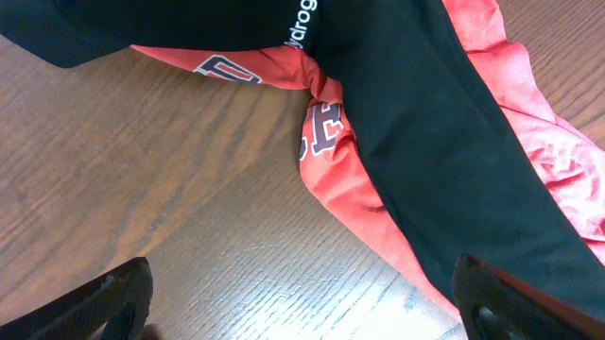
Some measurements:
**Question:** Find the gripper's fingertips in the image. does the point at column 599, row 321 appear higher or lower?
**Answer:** Lower.

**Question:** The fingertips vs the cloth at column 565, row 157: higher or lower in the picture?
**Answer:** Lower.

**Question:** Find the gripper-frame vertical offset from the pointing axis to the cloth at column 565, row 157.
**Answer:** Down 24 millimetres.

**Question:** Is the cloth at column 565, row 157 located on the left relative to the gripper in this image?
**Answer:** No.

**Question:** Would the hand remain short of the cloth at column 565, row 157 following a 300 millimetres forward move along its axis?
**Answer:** No.

